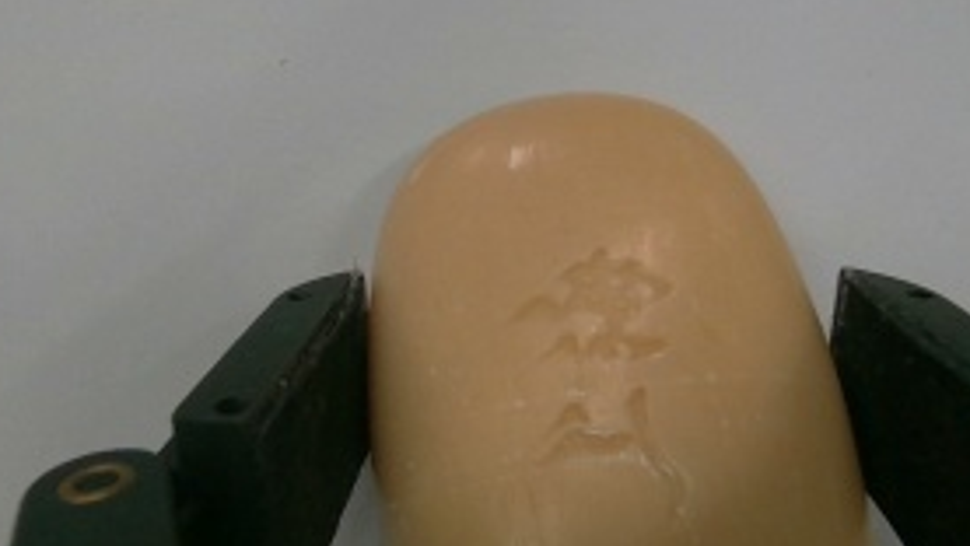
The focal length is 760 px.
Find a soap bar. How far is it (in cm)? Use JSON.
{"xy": [618, 460], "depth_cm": 7.3}
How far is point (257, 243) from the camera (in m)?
0.120
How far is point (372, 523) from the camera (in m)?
0.088
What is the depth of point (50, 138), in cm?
12.9
